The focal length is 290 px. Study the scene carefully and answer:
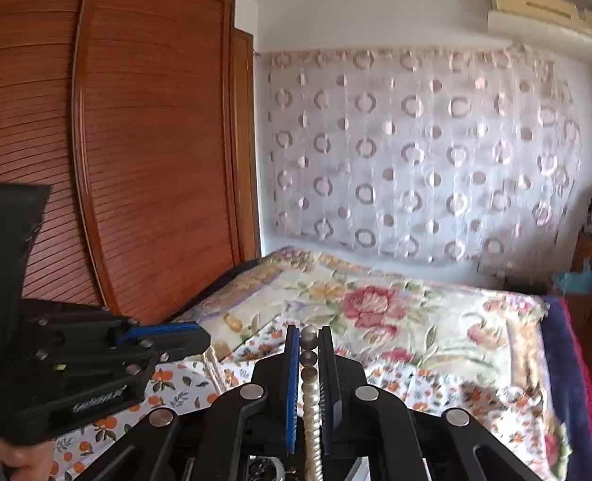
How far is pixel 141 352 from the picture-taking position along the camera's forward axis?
129 millimetres

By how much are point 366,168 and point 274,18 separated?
1.505m

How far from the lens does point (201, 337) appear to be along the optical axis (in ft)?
0.573

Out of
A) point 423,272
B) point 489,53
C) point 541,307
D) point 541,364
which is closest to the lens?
point 541,364

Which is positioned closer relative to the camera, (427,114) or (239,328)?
(239,328)

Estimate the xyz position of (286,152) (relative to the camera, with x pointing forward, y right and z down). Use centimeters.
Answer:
(219.3, -8.0, -68.3)

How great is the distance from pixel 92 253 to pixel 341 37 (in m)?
2.043

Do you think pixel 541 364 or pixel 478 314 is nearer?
pixel 541 364

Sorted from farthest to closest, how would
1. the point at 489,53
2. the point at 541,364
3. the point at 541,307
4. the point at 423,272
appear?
1. the point at 423,272
2. the point at 489,53
3. the point at 541,307
4. the point at 541,364

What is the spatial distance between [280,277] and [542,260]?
1.748m

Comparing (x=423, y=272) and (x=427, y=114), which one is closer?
(x=427, y=114)

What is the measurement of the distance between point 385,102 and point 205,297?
1622 mm

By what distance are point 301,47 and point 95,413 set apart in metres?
2.389

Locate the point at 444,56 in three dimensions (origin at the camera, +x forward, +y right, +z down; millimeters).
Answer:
(1442, 937, -1228)

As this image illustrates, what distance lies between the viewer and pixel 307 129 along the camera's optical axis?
81.00 inches

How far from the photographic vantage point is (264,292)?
1157mm

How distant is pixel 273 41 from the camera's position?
1.967 meters

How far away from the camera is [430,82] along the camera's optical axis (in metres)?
1.551

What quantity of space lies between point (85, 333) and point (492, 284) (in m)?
2.199

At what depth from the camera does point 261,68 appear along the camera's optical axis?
205.8cm

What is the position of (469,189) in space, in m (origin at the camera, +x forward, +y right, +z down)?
(1.648, 1.124, -0.355)

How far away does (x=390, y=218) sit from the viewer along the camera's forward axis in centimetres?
197.8

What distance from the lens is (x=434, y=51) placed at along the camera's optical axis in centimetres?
145.9
